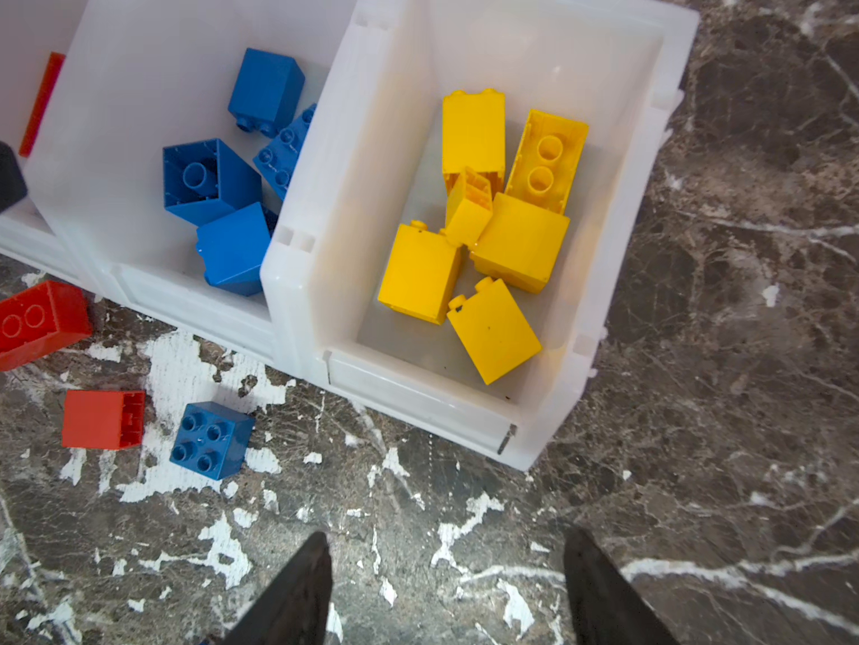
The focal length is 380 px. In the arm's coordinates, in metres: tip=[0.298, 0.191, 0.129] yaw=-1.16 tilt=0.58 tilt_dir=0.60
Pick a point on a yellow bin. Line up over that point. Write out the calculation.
Yellow bin: at (497, 35)
Going straight down, the gripper lands at: (468, 456)
Gap right in the picture ~ 0.018 m
Gap up in the picture ~ 0.182 m
Picture right, in the arm's axes = (cos(yaw), sin(yaw)) = (cos(-1.16), sin(-1.16)) = (0.399, -0.917)
Picture up, in the arm's axes = (-sin(yaw), cos(yaw)) = (0.917, 0.399)
Move = gap right * picture right + gap up * picture up = 0.018 * (0.399, -0.917) + 0.182 * (0.917, 0.399) = (0.174, 0.056) m
New position = tip + move = (0.298, 0.191) + (0.174, 0.056) = (0.472, 0.247) m
Length of the move = sqrt(0.174**2 + 0.056**2) = 0.183 m
Lined up before moving (within 0.02 m)? 0.183 >= 0.02, so no
